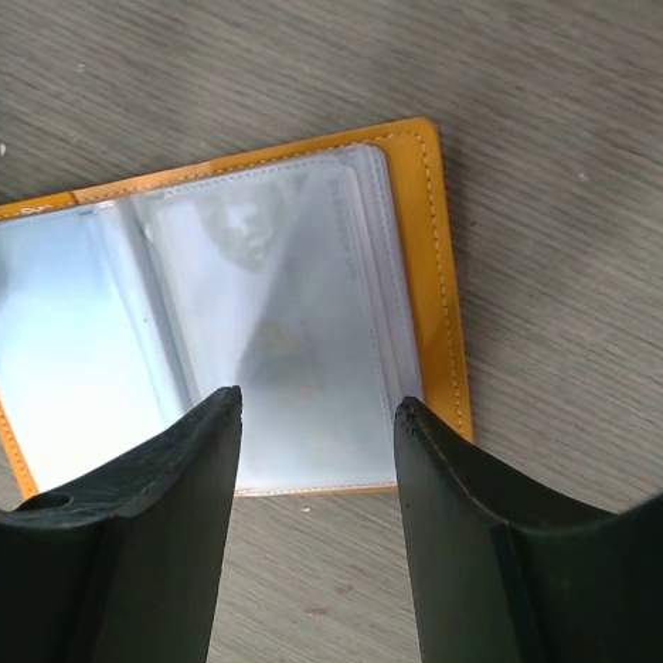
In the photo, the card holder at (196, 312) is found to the left of the gripper.
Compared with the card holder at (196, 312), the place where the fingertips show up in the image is lower.
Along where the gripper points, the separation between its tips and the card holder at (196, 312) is 0.9 in.
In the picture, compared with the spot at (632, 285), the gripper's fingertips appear lower.
